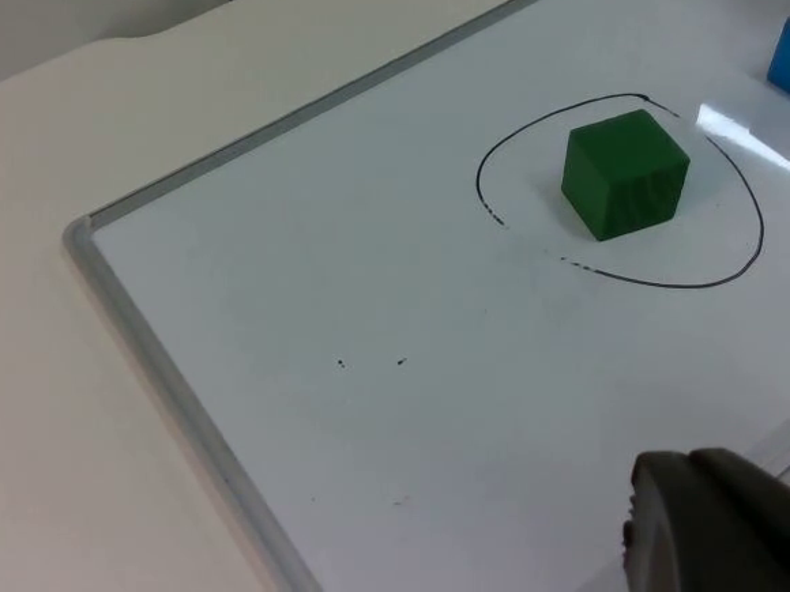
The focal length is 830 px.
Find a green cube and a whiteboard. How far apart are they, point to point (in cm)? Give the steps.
Green cube: at (624, 170), depth: about 46.6 cm
Whiteboard: at (413, 368), depth: about 45.5 cm
Gap across the image: about 16.0 cm
Depth gap = 46.6 - 45.5 = 1.1 cm
Straight-line distance = sqrt(gap across the image^2 + depth gap^2) = sqrt(16.0^2 + 1.1^2) = 16.0 cm
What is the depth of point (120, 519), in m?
0.415
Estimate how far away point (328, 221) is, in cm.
53.7
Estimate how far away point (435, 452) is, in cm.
42.0
